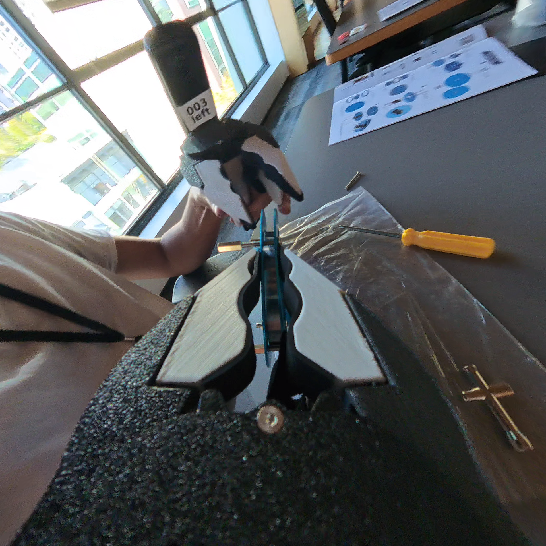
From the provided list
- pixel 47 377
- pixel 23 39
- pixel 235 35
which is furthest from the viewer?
pixel 235 35

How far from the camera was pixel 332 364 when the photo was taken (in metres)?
0.068

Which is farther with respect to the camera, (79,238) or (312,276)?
(79,238)

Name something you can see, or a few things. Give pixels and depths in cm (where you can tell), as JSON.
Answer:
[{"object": "blue disc assembly", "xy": [272, 298], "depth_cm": 12.5}, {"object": "clear plastic sheet", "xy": [369, 266]}, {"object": "cross-shaped wrench", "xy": [493, 401], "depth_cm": 14.2}]

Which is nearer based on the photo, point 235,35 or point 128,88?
point 128,88

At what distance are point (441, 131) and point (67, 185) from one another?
201.9 cm

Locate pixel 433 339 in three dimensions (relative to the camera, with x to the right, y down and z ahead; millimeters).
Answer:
(126, 52, 179)

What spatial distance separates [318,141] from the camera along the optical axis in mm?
475

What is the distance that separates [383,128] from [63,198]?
1.922m

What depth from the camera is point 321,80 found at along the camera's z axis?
11.146ft

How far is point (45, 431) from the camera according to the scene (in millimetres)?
228

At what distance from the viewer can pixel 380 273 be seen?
0.233 meters

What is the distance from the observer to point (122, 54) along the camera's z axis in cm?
181.0

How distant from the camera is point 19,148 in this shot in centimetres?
132.1

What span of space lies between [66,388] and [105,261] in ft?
0.660

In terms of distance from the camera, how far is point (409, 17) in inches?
29.51

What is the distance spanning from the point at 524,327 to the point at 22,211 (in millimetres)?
2055

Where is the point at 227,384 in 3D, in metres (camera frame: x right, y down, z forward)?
(-0.014, 0.034, 0.069)
